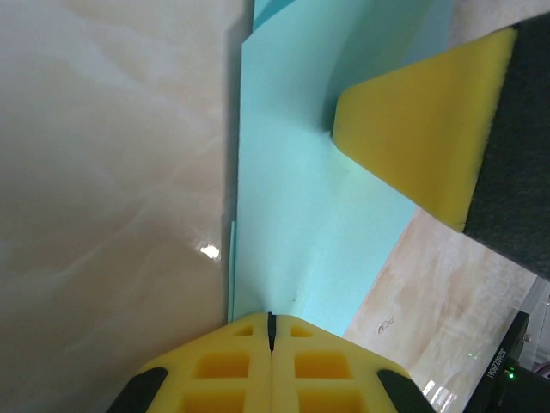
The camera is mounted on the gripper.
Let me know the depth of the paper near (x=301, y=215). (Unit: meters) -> ~0.094 meters
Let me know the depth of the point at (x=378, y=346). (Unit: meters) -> ~0.153 meters
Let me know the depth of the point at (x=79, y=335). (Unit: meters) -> ~0.062 meters
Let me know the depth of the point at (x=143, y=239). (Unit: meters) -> ~0.067 meters
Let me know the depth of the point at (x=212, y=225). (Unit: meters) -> ~0.077 meters
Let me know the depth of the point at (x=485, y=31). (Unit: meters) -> ~0.156 meters
